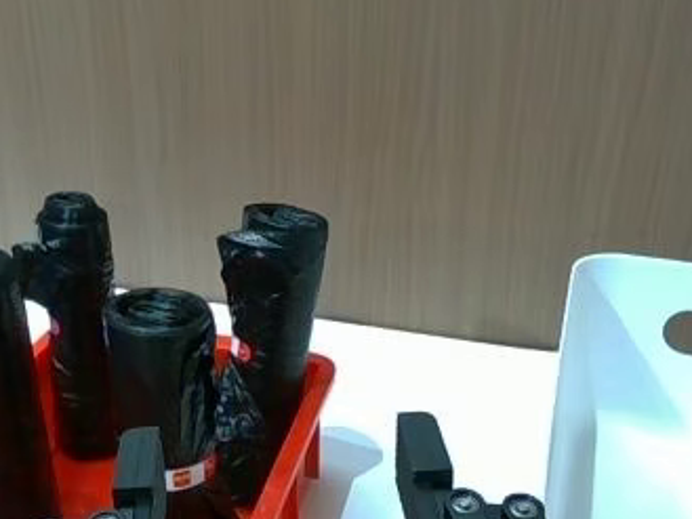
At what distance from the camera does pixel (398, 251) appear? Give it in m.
About 0.627 metres.

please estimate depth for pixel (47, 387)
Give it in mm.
About 482 millimetres.

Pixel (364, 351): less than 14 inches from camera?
No.

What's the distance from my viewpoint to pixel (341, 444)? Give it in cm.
About 53.0 centimetres.

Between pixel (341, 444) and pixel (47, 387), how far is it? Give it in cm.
About 18.4 centimetres.

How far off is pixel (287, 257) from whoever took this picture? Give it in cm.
About 41.7 centimetres.

